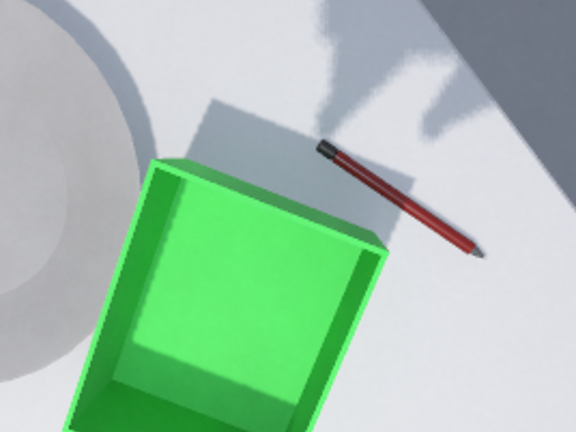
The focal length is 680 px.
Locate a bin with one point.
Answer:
(222, 332)

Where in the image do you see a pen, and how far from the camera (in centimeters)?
(398, 198), 36.5 centimeters

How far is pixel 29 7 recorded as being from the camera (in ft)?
1.14

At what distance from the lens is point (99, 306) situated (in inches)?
14.16

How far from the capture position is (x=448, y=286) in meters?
0.38

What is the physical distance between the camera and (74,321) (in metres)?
0.36

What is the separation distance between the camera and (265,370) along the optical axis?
0.38m
